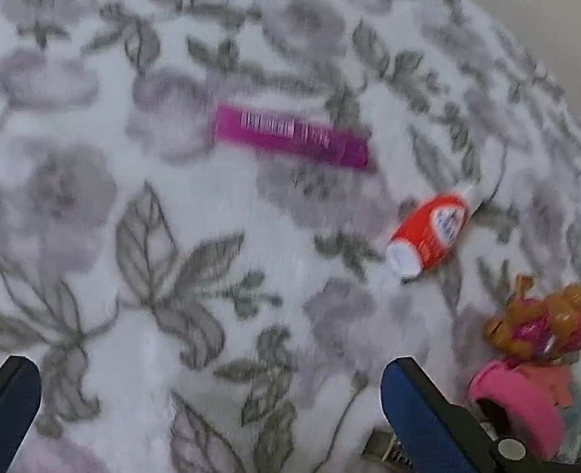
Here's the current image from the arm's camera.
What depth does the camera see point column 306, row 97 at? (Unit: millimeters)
229 millimeters.

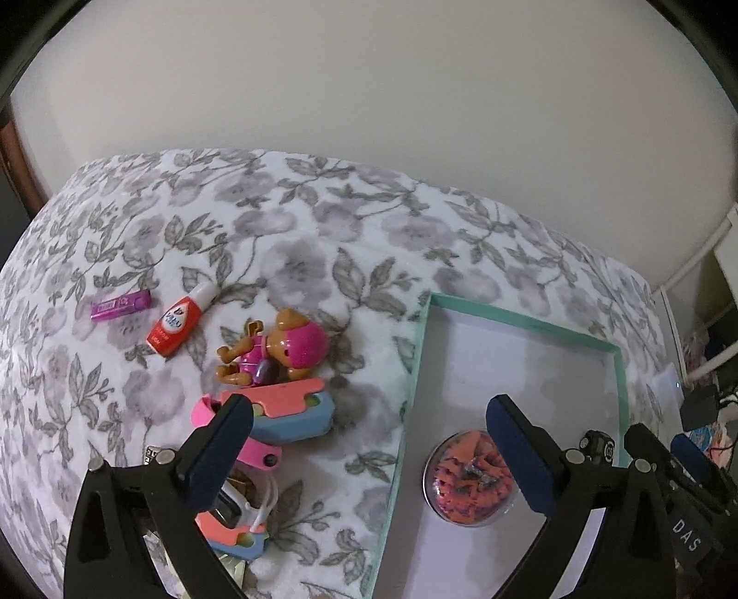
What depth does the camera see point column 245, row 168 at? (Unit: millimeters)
313 millimeters.

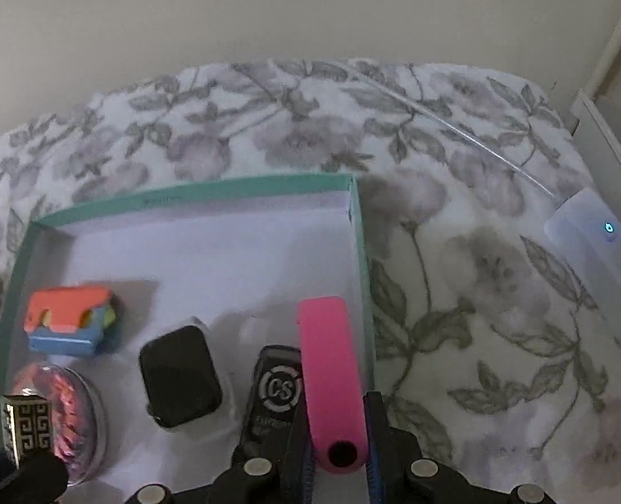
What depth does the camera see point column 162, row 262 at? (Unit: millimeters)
202 millimeters.

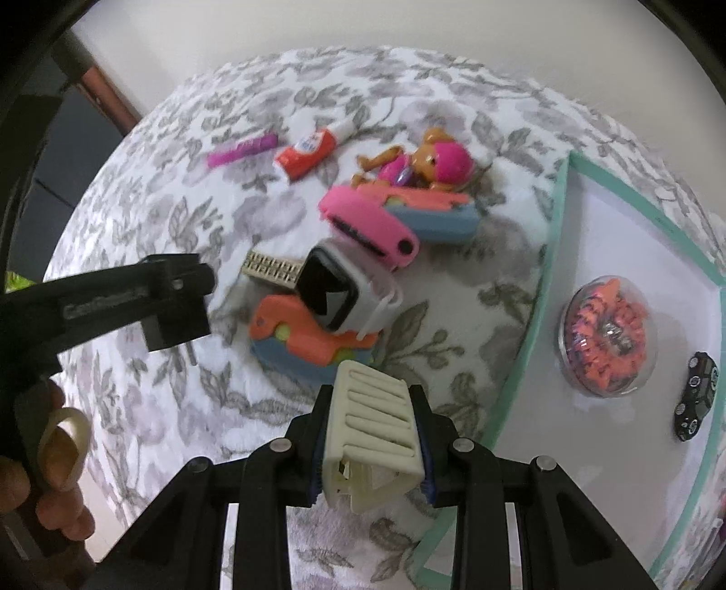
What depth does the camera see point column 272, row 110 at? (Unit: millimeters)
244 millimeters.

